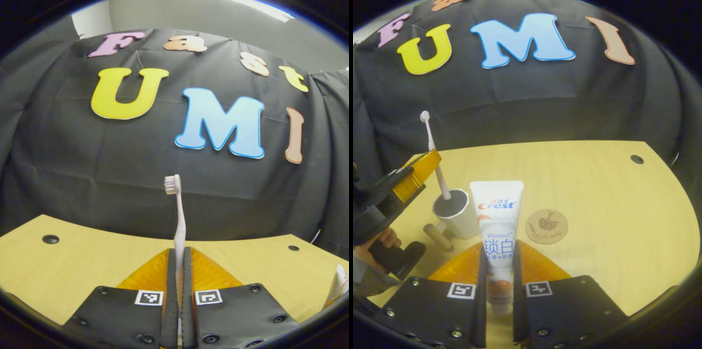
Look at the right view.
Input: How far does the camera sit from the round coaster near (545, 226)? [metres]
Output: 0.274
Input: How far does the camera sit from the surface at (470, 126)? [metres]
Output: 0.604
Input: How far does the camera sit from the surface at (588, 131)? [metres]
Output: 0.589
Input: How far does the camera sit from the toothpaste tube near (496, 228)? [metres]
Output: 0.114
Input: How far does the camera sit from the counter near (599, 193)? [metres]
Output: 0.334
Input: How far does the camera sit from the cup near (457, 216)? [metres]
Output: 0.211
